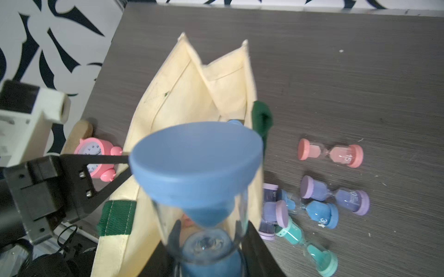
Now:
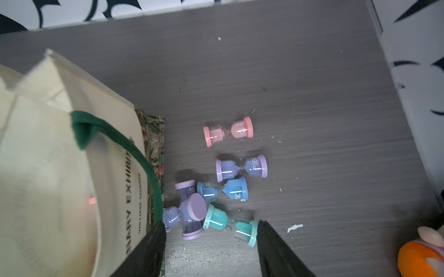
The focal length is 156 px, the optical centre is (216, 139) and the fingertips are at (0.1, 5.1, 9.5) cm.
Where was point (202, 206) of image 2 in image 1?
[285, 215]
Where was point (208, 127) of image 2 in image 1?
[308, 141]
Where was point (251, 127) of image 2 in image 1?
[360, 157]
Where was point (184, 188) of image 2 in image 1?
[269, 190]
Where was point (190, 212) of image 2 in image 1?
[278, 217]
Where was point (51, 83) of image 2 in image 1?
[229, 66]
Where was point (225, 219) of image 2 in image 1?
[300, 237]
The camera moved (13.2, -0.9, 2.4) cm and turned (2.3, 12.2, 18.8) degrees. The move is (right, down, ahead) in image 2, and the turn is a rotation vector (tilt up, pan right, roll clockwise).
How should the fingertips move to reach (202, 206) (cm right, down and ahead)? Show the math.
Match in image 1: (285, 215)
Lens distortion: small
Corrected for the turn = (285, 215) rotated by (-2.3, -12.2, -18.8) degrees = (269, 197)
Disparity in x = 269 - 202 = 67 px
Pixels from centre = 269 - 216 = 53 px
Depth = (focal length * move right - pixels from centre * move ahead) / disparity = (156 * 13.2 - 53 * 2.4) / 67 = (2059.2 - 127.2) / 67 = 1932 / 67 = 28.8 cm
Right of the camera ≈ -2.7 cm
Down from the camera ≈ 11.6 cm
From the fingertips = (right, down, depth) - fingertips = (-2.7, 11.6, 28.8) - (0.1, 5.1, 9.5) = (-2.8, 6.5, 19.3) cm
Between the fingers? no
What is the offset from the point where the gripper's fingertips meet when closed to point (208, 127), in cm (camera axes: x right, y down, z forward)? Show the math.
Match in image 1: (308, 141)
Lens distortion: small
Corrected for the turn = (308, 141) rotated by (-2.3, -12.2, -18.8) degrees = (265, 125)
Disparity in x = 265 - 208 = 57 px
Pixels from centre = 265 - 216 = 49 px
Depth = (focal length * move right - pixels from centre * move ahead) / disparity = (156 * 13.2 - 49 * 2.4) / 57 = (2059.2 - 117.6) / 57 = 1941.6 / 57 = 34.1 cm
Right of the camera ≈ -1.9 cm
Down from the camera ≈ -2.3 cm
From the fingertips = (right, down, depth) - fingertips = (-1.9, -2.3, 34.1) - (0.1, 5.1, 9.5) = (-2.0, -7.4, 24.6) cm
Between the fingers? no
